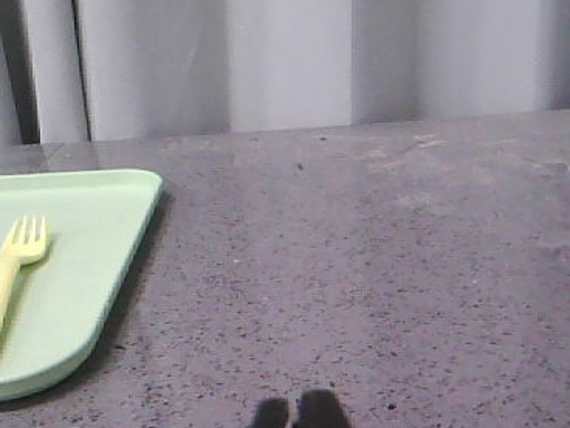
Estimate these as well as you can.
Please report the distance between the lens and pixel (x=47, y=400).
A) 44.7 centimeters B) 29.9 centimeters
B
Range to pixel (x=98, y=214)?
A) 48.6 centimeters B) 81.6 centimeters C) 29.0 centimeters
A
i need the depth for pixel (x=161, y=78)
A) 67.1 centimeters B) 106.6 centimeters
A
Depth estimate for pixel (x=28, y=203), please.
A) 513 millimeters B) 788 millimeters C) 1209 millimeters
A
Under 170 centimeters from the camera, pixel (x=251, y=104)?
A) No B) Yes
B
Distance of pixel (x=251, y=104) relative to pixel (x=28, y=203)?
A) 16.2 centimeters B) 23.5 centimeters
B
